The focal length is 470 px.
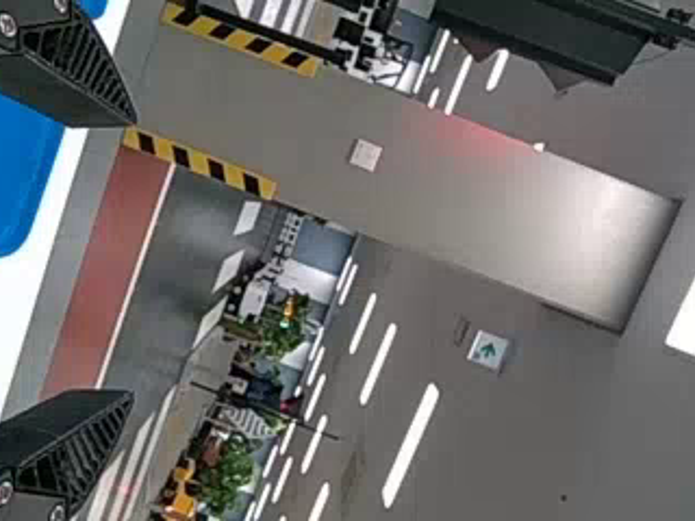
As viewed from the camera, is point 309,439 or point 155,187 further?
point 309,439

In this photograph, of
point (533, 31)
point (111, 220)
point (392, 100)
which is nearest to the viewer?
point (533, 31)

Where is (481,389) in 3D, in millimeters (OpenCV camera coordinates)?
(973, 954, 3555)

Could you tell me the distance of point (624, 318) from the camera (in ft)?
7.914

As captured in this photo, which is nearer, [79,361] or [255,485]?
[79,361]

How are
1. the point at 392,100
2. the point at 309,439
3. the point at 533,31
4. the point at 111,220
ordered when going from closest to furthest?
the point at 533,31, the point at 392,100, the point at 111,220, the point at 309,439

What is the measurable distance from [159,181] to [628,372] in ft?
8.980

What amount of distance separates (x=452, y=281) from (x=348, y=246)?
3228 mm

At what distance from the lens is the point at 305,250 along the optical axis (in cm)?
784.2

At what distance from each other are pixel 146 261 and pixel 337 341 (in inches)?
193.61

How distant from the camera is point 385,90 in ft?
7.425

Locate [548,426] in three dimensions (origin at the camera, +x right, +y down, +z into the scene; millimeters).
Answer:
(1104, 923, 2699)

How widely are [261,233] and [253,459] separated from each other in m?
3.699

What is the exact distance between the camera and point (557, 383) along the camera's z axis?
2766mm

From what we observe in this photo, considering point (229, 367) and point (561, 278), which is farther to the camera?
point (229, 367)

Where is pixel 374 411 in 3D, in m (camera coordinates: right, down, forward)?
(0.315, 1.832, 5.745)

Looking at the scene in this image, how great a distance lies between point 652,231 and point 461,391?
194.6 centimetres

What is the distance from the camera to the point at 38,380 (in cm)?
212.7

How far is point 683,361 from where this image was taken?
2048 mm

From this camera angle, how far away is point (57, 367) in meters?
2.865

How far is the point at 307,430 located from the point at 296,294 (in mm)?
2200

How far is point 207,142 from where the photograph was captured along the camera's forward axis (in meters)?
2.203

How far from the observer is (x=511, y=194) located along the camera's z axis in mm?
2335
